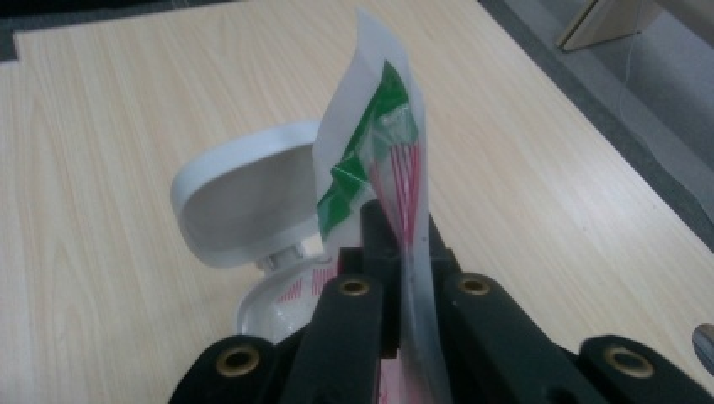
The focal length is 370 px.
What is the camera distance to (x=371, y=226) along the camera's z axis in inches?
3.57

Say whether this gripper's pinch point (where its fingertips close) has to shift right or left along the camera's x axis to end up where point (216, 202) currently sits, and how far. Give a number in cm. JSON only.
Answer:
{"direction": "left", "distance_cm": 5.9}

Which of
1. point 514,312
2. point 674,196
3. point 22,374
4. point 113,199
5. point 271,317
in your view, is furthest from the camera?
point 674,196

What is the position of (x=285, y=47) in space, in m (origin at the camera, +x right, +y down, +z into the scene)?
(-0.078, -0.170, 0.404)

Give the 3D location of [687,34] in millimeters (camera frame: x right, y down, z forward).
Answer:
(1485, -749, 1633)

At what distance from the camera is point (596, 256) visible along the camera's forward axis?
1.113 feet

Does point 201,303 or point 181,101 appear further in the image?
point 181,101

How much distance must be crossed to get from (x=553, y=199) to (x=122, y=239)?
1.266ft

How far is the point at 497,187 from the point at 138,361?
0.33 meters

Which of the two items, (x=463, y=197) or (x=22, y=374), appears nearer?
(x=22, y=374)

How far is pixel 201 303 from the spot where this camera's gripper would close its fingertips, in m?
0.21

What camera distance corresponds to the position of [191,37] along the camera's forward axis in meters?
0.39

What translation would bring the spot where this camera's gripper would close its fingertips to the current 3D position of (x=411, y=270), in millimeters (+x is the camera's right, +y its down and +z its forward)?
(3, 8, -34)

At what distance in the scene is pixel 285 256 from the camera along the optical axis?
0.19m

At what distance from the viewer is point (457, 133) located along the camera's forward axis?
1.258 feet

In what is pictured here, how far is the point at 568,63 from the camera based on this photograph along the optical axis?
4.591ft

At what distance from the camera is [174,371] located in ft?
0.80

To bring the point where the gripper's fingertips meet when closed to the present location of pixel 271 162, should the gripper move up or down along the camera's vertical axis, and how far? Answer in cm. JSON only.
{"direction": "up", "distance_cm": 2.0}

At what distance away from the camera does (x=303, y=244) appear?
0.631 ft

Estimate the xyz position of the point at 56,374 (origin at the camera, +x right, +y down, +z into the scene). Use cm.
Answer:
(-19.2, 11.1, 23.3)

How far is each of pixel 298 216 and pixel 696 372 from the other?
35.8cm

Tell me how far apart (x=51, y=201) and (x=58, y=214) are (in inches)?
0.56

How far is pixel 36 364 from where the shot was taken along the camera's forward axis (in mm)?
233

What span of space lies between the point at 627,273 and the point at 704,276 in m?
0.08

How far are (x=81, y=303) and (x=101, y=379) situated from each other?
0.180 ft

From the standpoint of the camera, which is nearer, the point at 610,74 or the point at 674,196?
the point at 674,196

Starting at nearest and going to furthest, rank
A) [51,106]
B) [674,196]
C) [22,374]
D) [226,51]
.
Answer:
[22,374] < [51,106] < [226,51] < [674,196]
